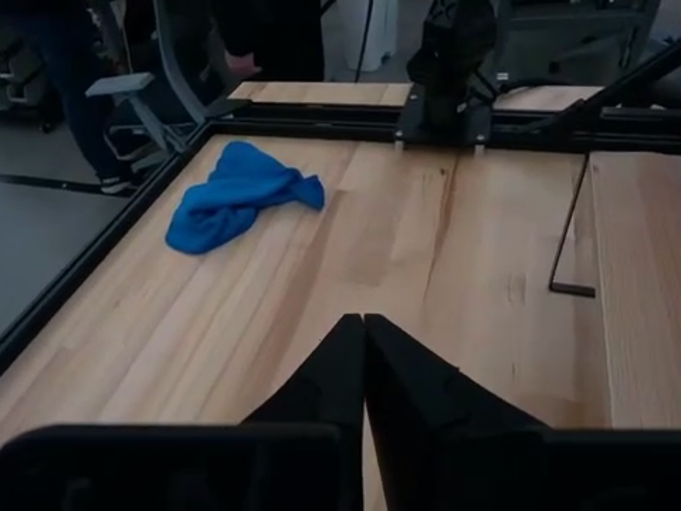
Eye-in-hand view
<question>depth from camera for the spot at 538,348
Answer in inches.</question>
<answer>16.0 in</answer>
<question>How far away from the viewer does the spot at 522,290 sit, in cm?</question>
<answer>45.6 cm</answer>
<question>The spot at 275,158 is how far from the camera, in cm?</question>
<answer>69.0 cm</answer>
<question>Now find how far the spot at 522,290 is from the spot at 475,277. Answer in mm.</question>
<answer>46 mm</answer>
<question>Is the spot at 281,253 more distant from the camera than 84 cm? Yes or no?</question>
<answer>no</answer>
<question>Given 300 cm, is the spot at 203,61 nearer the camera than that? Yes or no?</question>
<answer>yes</answer>
